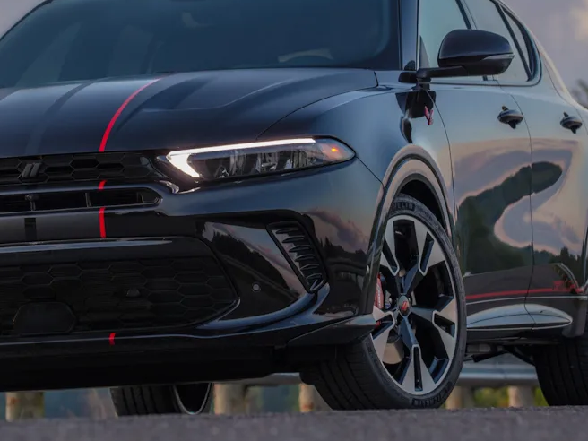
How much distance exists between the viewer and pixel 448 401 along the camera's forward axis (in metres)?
14.5

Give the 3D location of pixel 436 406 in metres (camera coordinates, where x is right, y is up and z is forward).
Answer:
(0.49, -0.64, 6.31)

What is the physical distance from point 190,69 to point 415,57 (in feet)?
2.78

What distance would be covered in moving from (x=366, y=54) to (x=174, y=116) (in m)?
1.23

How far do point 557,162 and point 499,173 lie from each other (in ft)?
2.89

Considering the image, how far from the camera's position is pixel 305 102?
19.1 feet

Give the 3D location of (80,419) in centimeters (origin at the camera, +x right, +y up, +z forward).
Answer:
(-56, -52, 479)

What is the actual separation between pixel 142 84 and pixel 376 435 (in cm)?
222

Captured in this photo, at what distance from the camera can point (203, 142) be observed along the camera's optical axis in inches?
220

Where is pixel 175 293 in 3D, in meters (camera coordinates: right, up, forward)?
(-0.36, -0.22, 5.55)

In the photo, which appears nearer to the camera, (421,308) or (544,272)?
(421,308)

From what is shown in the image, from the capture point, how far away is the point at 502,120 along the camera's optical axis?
24.8 ft

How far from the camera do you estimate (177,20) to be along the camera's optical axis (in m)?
7.19

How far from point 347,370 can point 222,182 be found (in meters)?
0.71

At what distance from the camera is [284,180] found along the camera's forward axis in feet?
18.3

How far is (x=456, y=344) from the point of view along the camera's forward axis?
6367 mm

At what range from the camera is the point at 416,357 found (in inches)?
242

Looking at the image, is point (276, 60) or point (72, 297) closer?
point (72, 297)

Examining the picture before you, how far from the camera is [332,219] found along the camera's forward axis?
5.62 metres

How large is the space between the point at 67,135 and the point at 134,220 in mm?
375

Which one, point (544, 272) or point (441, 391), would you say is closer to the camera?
point (441, 391)
